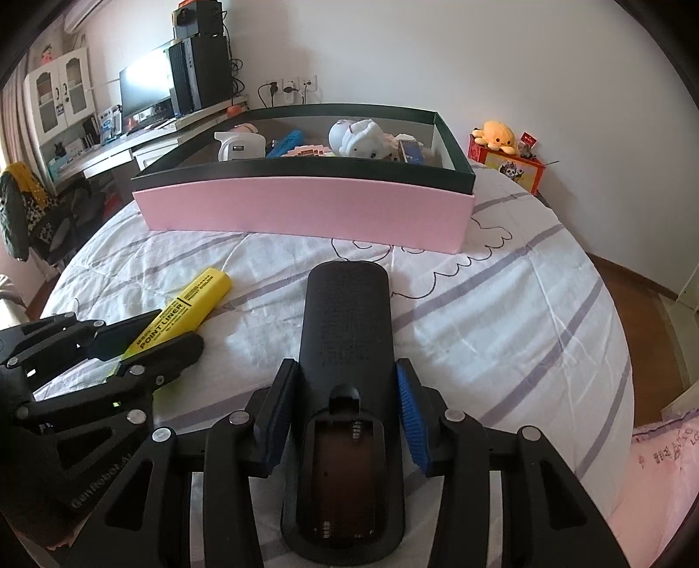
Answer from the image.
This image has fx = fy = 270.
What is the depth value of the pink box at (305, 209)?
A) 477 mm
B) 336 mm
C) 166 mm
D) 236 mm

C)

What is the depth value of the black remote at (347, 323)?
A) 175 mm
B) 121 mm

B)

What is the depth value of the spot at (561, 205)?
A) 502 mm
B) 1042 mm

B)

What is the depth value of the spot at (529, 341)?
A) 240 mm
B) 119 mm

B)

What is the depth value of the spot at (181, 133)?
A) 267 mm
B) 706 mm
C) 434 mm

B)

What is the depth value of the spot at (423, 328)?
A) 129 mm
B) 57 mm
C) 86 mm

A)

